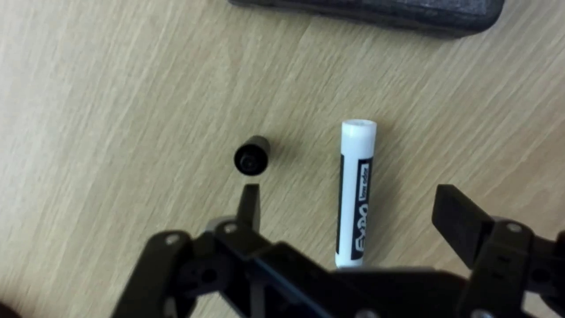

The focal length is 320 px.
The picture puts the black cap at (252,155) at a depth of 17.6 cm.
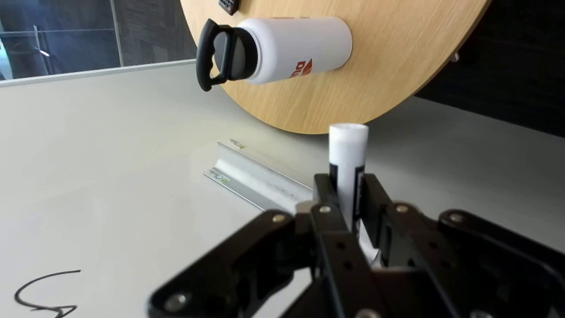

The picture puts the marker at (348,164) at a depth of 15.8 cm.
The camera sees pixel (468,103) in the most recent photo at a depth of 105.9 cm.
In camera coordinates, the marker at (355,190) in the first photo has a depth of 18.6 cm.
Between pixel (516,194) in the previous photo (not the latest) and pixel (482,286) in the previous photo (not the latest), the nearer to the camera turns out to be pixel (482,286) in the previous photo (not the latest).
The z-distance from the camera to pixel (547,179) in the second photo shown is 65.9 cm.
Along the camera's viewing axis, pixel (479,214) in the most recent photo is 52.5 cm out.
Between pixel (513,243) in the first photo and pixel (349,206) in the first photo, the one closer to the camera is pixel (513,243) in the first photo.
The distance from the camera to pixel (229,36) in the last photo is 40.8 cm.
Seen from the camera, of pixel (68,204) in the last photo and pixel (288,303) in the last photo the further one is pixel (68,204) in the last photo.
